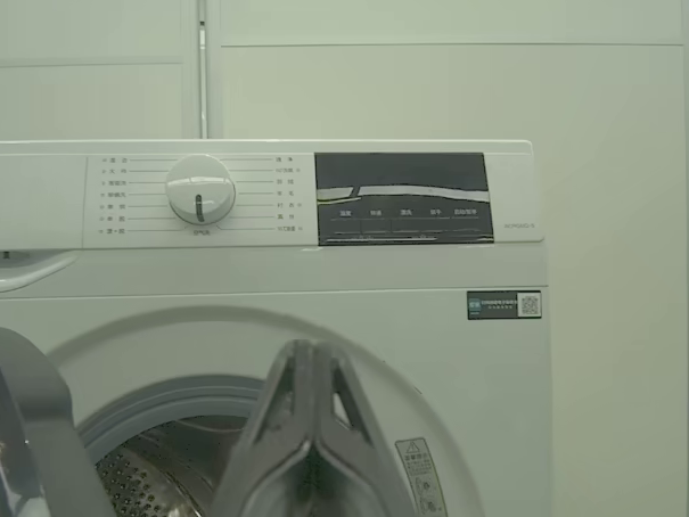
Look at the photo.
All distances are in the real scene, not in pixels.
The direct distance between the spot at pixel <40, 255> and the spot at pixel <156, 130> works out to 703 millimetres.
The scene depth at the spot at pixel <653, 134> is 1119 millimetres.
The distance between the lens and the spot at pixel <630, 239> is 1106 millimetres.
